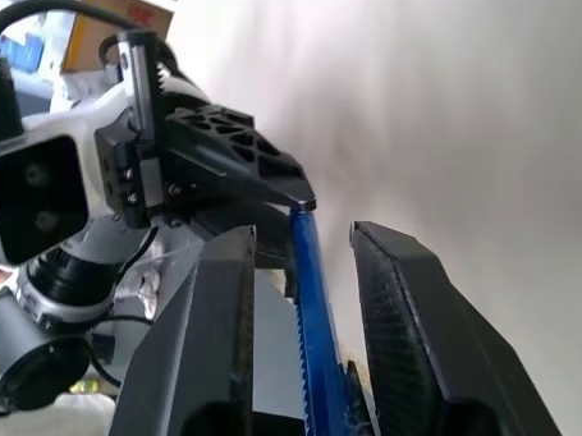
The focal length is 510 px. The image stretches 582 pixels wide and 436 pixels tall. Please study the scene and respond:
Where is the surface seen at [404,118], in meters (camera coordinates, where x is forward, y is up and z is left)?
(0.198, 0.039, -0.044)

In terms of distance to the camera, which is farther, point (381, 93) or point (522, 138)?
point (381, 93)

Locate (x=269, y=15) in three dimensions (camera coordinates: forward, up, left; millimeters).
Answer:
(336, 137, 15)

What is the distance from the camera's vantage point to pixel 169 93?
21.1cm

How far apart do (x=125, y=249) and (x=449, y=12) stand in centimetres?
23.7

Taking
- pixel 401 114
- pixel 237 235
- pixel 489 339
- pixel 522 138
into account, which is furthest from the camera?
pixel 401 114

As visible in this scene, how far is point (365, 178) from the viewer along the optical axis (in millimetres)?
212

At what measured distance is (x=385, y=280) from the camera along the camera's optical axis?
3.13 inches

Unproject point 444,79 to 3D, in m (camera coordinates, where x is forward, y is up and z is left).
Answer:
(0.183, 0.050, -0.056)

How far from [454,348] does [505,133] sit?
11.0cm

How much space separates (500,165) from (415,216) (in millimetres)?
36

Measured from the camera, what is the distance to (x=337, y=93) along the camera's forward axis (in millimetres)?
245

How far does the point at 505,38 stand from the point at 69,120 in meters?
0.159

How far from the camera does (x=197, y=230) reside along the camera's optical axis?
0.677ft

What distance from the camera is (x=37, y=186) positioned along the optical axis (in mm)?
178

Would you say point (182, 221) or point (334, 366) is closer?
point (334, 366)

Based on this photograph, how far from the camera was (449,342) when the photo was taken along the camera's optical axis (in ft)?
0.213

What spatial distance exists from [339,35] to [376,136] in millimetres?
73

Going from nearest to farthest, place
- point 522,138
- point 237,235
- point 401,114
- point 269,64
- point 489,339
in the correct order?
point 489,339 → point 237,235 → point 522,138 → point 401,114 → point 269,64

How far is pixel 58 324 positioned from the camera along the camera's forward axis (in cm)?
33.2

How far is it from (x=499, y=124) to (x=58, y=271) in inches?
10.76

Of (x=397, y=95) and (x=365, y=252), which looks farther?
(x=397, y=95)

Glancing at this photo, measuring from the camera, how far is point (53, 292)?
322 millimetres
